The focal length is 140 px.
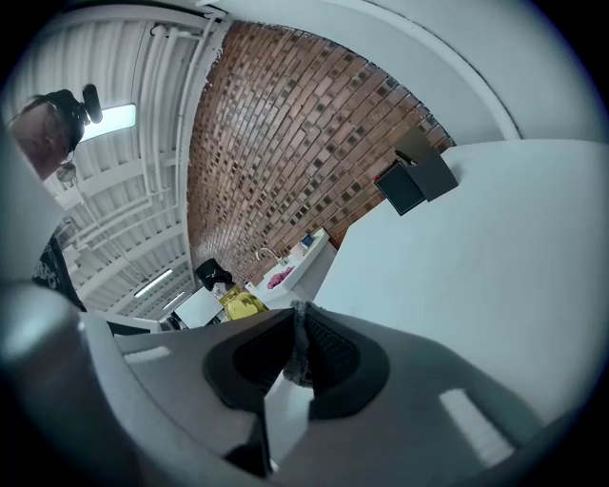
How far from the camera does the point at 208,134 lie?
97.0 cm

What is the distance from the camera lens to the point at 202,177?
4.251ft

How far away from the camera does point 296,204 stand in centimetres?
92.5

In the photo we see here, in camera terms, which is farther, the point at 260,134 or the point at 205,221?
the point at 205,221

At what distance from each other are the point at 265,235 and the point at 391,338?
122.8 cm

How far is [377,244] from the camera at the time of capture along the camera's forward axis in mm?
334

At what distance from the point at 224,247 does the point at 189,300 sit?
9.231 feet

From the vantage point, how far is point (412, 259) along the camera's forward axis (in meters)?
0.197

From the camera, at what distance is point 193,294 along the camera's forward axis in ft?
10.639

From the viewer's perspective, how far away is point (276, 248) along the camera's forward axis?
125.3 cm

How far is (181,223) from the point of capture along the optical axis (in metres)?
2.560

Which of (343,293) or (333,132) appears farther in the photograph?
(333,132)

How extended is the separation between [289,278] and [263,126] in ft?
2.953

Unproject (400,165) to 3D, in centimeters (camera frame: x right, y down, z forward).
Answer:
(23.4, -17.6, 28.3)

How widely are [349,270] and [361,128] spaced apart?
0.638 m

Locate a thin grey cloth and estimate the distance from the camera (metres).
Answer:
(298, 344), 0.099 metres

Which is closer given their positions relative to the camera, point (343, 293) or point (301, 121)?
point (343, 293)

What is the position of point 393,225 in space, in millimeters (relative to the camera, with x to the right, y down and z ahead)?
(237, -36, 336)
